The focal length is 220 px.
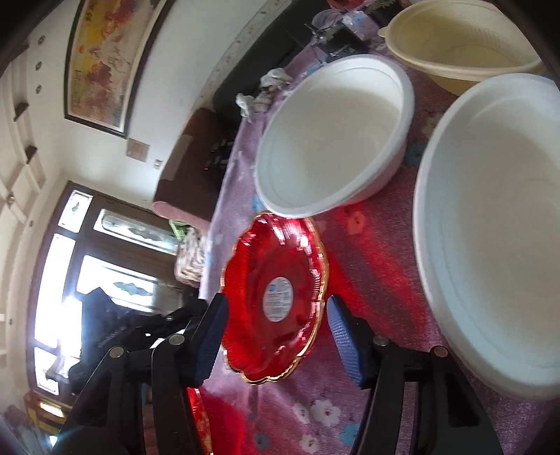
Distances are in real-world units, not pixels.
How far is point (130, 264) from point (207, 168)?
2.20 metres

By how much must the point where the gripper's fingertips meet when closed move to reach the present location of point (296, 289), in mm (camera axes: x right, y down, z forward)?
(16, 4, 49)

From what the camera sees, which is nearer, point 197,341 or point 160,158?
point 197,341

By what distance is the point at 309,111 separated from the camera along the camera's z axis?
7.19 inches

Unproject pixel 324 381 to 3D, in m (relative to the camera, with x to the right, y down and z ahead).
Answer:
(0.035, 0.102, 0.130)

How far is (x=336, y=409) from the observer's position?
0.11 meters

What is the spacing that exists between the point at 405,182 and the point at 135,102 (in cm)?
226.0

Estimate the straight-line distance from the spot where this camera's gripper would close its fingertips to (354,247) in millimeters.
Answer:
68

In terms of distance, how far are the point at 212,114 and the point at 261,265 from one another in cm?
181.3

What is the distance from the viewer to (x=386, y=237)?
0.422 ft

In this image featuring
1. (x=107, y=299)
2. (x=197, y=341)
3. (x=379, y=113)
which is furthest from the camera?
(x=107, y=299)

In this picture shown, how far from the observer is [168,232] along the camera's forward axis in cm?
310.7

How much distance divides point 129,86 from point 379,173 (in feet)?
7.20

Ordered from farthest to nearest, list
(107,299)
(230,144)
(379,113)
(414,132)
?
(230,144), (107,299), (379,113), (414,132)

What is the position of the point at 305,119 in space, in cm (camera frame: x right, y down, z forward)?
(2.9, -12.1, 18.6)

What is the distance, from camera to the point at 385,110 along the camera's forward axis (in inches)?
5.47

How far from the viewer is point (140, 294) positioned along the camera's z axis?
8.337 ft

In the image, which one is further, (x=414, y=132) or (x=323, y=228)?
(x=323, y=228)

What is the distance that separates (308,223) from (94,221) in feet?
11.50

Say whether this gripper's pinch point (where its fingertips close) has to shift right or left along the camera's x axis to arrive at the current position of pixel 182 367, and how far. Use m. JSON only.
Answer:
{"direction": "left", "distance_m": 0.034}

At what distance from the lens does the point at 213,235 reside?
0.39 m

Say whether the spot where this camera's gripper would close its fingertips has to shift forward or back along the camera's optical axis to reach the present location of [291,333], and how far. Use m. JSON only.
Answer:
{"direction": "forward", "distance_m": 0.041}

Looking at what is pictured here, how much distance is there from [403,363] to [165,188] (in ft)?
4.51

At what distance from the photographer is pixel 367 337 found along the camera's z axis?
2.94 inches

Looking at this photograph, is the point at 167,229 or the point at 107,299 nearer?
the point at 107,299

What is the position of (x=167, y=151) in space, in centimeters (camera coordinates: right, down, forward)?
(-121.2, -100.4, 202.9)

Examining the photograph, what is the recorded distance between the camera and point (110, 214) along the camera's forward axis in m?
2.54
